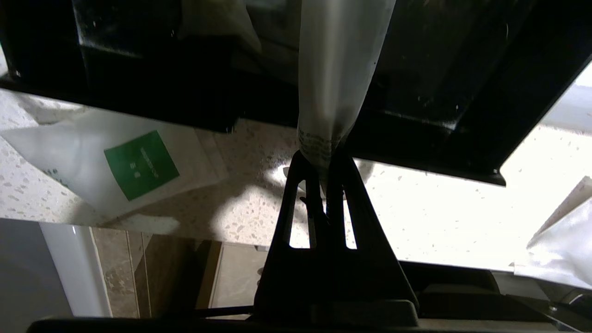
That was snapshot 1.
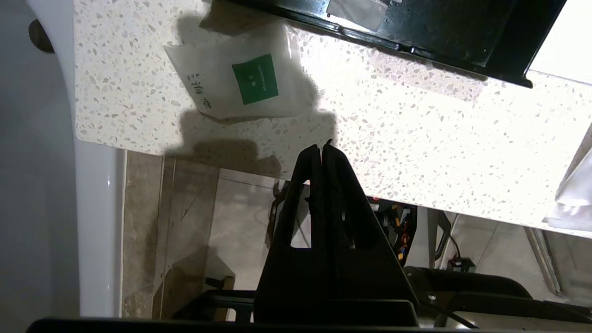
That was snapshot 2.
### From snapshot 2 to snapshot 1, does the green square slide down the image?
yes

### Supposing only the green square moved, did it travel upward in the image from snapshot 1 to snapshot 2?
yes

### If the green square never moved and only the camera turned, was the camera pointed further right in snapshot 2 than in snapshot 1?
no

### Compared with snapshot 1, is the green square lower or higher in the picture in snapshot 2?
higher

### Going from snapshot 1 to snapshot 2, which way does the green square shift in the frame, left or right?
right

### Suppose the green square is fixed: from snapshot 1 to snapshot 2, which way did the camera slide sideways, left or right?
left

